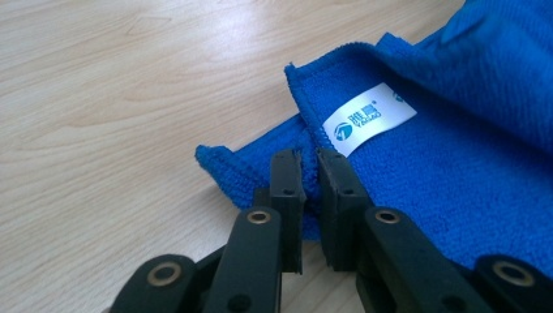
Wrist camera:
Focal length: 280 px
Is it the case that the surface at (279,180) is closer to the camera than the surface at (468,142)? (yes/no)
yes
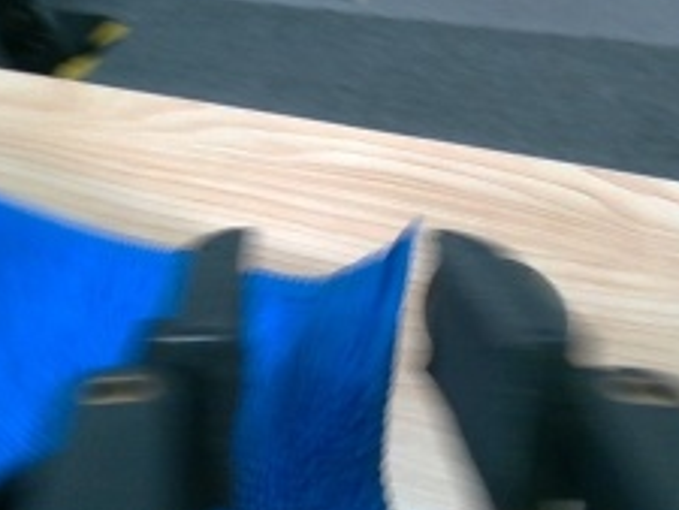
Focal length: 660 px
Is it the case that the surface at (408,212) is closer to the camera than the surface at (13,58)? (yes/no)
yes
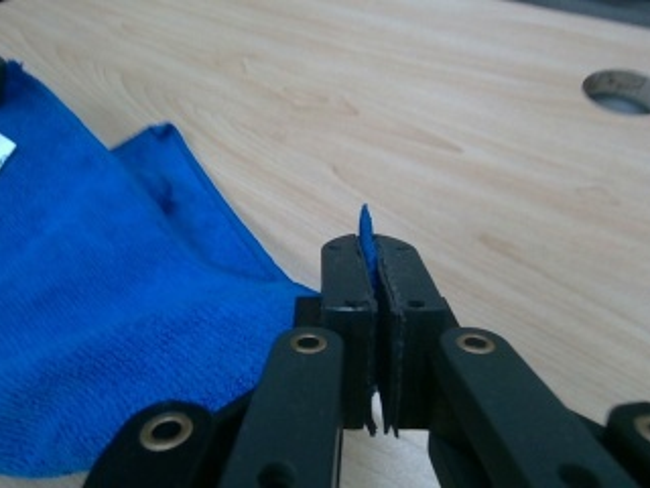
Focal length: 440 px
Is it the case that the cloth at (49,306) is closer to the camera than the surface at (78,385)? (yes/no)
no
